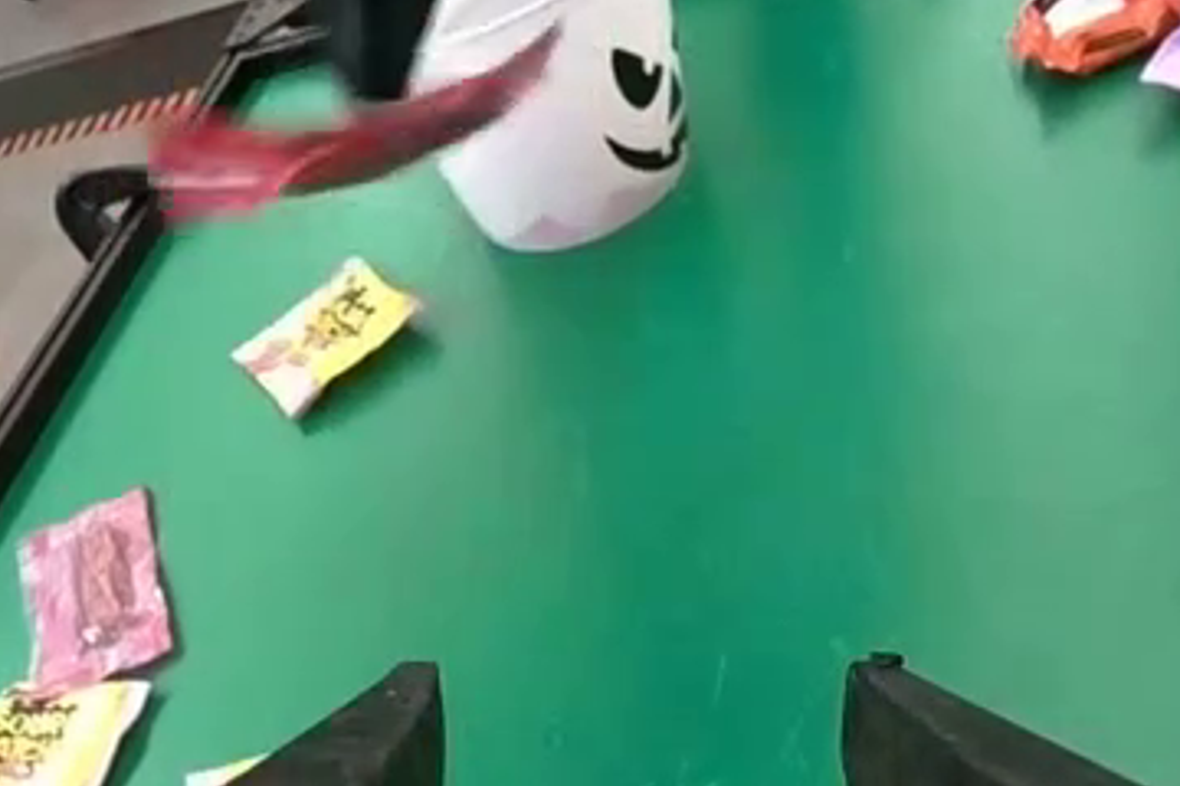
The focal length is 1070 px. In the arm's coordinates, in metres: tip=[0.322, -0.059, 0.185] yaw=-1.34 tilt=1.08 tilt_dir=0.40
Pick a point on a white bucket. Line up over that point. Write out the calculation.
White bucket: pixel (591, 86)
Spot straight below the gripper: below the image
Gap right in the image ≈ -0.027 m
Gap up in the image ≈ 0.349 m
Image right, in the arm's axes = (cos(yaw), sin(yaw)) = (cos(-1.34), sin(-1.34)) = (0.229, -0.973)
Image up, in the arm's axes = (-sin(yaw), cos(yaw)) = (0.973, 0.229)
Move = gap right · image right + gap up · image up = -0.027 · (0.229, -0.973) + 0.349 · (0.973, 0.229) = (0.333, 0.106) m
New position = tip + move = (0.322, -0.059) + (0.333, 0.106) = (0.655, 0.047) m
Length of the move = √(0.333² + 0.106²) = 0.349 m
Lined up already (within 0.02 m)? 0.349 ≥ 0.02, so no
